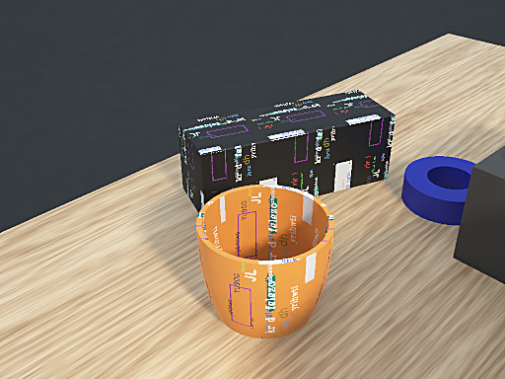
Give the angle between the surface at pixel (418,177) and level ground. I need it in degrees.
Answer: around 0°
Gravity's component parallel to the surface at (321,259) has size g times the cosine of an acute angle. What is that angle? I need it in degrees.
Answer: around 1°
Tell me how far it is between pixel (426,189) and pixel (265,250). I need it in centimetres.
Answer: around 12.7cm
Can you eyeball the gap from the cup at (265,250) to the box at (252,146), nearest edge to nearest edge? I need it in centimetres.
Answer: around 5.0cm
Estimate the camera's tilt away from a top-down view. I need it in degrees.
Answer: around 58°
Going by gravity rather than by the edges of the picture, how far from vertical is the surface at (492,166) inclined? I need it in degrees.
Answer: around 90°
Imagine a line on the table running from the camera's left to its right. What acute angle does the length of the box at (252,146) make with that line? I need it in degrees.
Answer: around 23°
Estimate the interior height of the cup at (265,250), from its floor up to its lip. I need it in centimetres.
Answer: around 5.5cm
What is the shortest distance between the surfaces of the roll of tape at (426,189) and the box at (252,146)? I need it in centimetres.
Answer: around 1.6cm
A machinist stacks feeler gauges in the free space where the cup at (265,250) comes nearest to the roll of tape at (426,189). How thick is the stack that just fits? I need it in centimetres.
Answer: around 10.4cm
